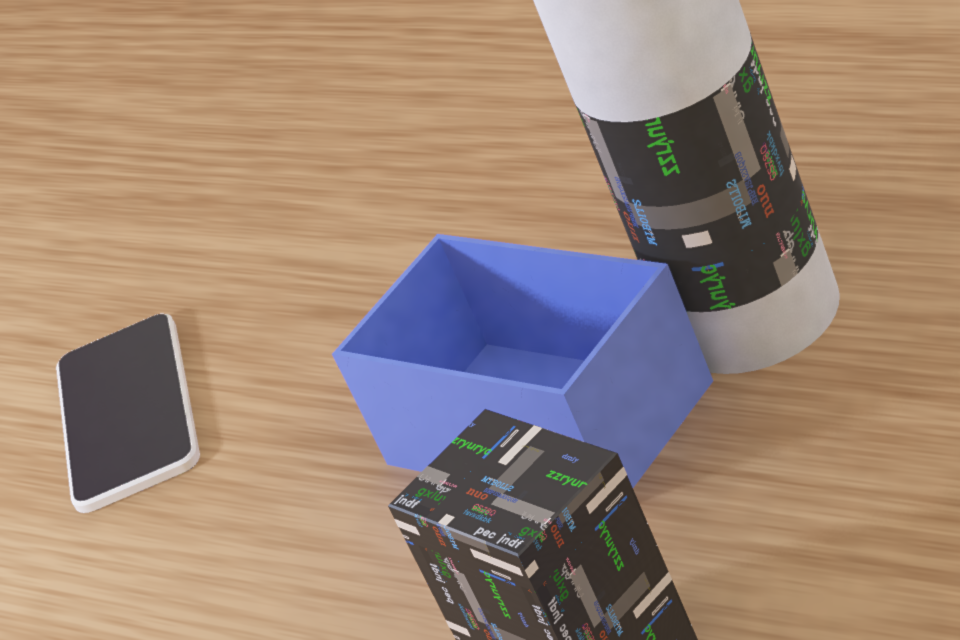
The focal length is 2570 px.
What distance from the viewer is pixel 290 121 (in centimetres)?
160.8

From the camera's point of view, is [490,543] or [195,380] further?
[195,380]

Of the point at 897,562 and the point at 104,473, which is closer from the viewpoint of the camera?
the point at 897,562

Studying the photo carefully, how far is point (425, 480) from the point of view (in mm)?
1066

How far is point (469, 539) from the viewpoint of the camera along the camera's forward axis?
3.377 ft

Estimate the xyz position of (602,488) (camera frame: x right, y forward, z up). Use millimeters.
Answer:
(49, 1035, -68)

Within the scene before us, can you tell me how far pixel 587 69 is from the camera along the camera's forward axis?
3.814 ft

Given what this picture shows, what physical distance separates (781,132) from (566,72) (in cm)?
11.1

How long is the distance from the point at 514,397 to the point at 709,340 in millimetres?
115

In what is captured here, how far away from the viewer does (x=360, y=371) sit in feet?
4.108

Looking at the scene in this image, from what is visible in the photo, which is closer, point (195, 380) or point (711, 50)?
point (711, 50)

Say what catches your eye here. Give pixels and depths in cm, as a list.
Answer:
- bin [525,341]: 132.1 cm

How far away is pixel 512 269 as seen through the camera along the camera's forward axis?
128.5 centimetres

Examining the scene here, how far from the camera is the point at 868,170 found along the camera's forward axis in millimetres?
1349

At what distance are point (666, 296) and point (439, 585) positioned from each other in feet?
0.698

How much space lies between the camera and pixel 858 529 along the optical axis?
1.140 metres

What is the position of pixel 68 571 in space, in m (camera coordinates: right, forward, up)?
(-0.212, 1.323, -0.130)

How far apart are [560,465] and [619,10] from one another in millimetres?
218
